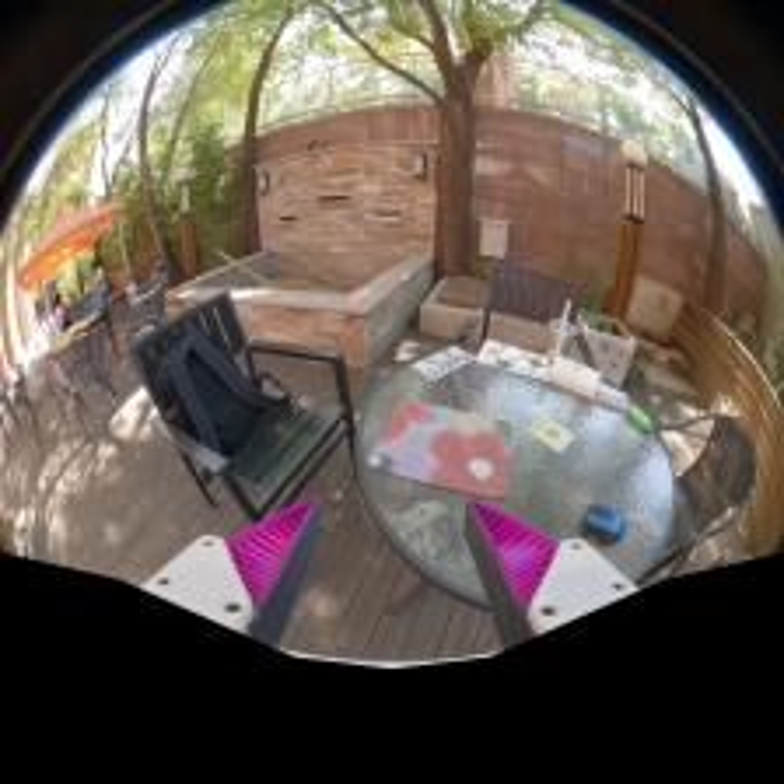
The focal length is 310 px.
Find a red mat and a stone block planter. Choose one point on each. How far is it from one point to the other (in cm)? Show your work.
Red mat: pixel (449, 446), depth ≈ 58.0 cm
Stone block planter: pixel (327, 299), depth ≈ 204.5 cm
Offset in the image plane ≈ 93.8 cm
Depth offset = 204.5 - 58.0 = 146.5 cm
Straight-line distance = sqrt(offset in the image plane^2 + depth offset^2) = sqrt(93.8^2 + 146.5^2) = 174.0 cm
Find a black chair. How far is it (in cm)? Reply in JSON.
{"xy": [288, 460], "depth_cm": 93.8}
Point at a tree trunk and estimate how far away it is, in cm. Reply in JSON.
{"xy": [456, 159], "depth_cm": 241.9}
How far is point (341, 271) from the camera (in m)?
3.68
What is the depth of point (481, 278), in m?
3.34
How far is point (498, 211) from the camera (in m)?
2.87
